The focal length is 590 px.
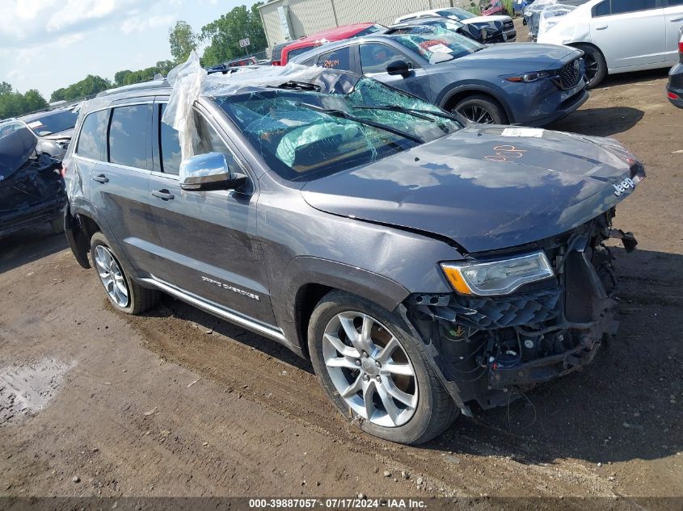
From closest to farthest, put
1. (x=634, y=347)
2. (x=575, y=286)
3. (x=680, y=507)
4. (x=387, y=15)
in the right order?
(x=680, y=507), (x=575, y=286), (x=634, y=347), (x=387, y=15)

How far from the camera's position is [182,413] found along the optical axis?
3906 millimetres

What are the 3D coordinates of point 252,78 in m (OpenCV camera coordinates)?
(-0.63, -1.26, 4.20)

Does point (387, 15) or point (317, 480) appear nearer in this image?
point (317, 480)

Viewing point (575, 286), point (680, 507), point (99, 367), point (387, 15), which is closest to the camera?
point (680, 507)

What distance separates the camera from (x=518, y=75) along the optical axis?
25.1 ft

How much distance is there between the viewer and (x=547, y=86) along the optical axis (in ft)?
25.0

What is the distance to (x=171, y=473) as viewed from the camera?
3.34 meters

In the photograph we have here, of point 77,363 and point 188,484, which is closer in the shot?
point 188,484

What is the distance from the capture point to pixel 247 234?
3.45 metres

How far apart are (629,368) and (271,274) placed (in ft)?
6.92

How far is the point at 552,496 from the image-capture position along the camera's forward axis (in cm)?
265

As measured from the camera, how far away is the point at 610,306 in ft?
9.46

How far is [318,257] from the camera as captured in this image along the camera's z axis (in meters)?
3.00

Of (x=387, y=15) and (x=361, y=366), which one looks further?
(x=387, y=15)

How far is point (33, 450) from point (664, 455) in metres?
3.71

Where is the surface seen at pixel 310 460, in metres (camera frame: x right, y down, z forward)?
(-0.17, 1.11, 3.20)

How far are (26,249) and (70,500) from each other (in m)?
7.21

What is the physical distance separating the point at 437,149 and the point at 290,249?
113 cm

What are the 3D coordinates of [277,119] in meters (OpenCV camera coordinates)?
(-0.40, -0.86, 3.71)

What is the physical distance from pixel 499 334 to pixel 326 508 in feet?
3.92

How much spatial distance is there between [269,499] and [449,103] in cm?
644

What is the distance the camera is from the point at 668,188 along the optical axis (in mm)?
5758
